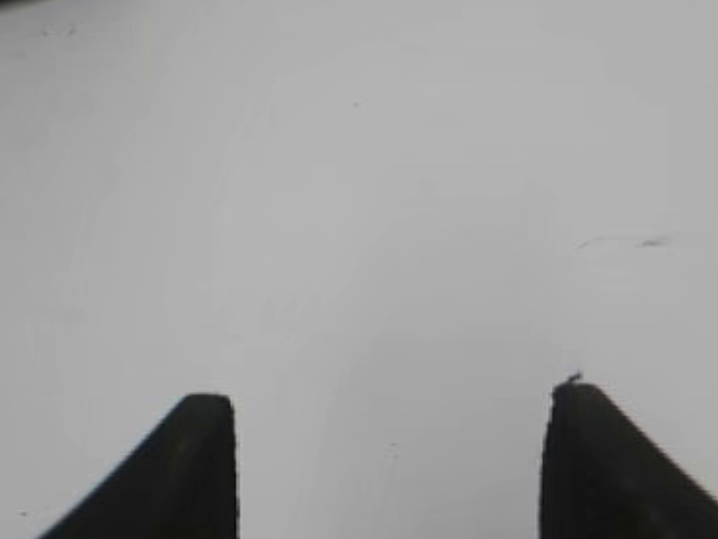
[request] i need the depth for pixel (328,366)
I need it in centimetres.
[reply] 35.5 centimetres
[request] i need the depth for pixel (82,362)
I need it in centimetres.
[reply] 35.3 centimetres
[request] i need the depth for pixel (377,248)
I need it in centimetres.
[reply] 38.6 centimetres
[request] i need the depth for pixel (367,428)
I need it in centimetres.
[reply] 34.2 centimetres
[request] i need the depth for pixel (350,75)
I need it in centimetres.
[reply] 43.9 centimetres
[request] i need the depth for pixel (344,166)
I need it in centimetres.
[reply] 40.9 centimetres
